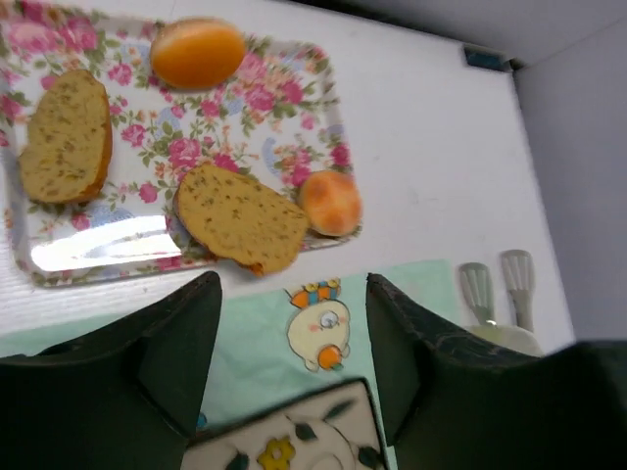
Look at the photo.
Width across the bread at column 64, row 161, please. [mm]
58 mm

Along the viewing direction, how far away is the bread at column 64, row 161? [mm]
255 mm

